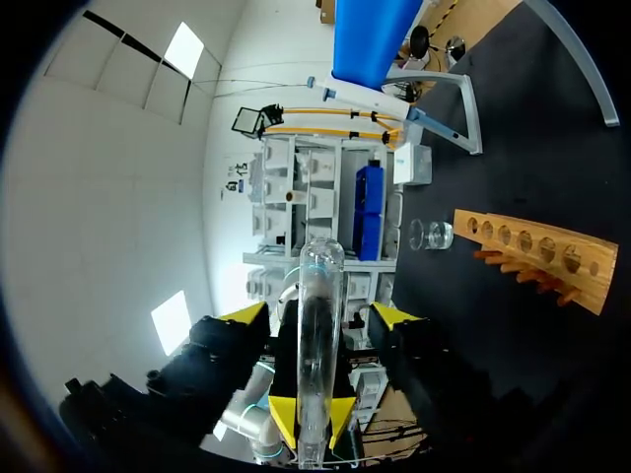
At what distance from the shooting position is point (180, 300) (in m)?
1.892

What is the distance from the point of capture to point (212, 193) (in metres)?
2.368

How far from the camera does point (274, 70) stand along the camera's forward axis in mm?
2079

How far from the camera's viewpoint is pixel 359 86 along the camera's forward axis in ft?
0.754

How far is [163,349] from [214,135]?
264.2 centimetres

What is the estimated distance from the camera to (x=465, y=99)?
0.847 feet

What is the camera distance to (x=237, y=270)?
99.20 inches

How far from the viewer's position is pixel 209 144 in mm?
2265

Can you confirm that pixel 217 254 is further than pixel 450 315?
Yes

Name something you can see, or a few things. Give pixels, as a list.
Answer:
- small glass beaker (433,236)

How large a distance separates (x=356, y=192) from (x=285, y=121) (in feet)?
3.854

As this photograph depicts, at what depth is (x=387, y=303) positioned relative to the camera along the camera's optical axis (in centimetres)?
199.4

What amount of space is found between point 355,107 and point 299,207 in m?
1.350

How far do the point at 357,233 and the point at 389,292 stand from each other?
0.720m

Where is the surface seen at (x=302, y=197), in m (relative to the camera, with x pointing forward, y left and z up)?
(1.701, 0.145, 0.275)

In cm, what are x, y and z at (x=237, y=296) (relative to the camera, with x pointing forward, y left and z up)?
(258.8, 112.8, -89.1)

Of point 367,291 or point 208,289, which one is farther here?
point 208,289

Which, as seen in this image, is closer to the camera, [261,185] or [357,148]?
[357,148]
